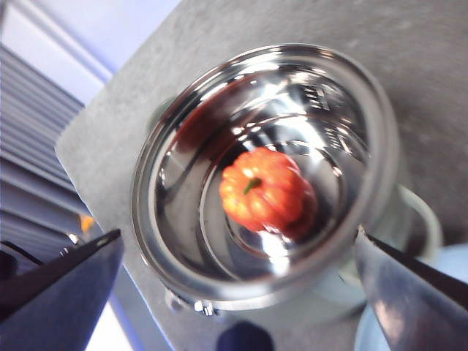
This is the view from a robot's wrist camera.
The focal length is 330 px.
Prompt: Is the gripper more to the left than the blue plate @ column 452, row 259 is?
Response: yes

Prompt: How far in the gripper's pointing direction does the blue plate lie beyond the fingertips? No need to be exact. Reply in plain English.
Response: The blue plate lies ahead of the gripper tips, along the gripper axis, by 115 mm.

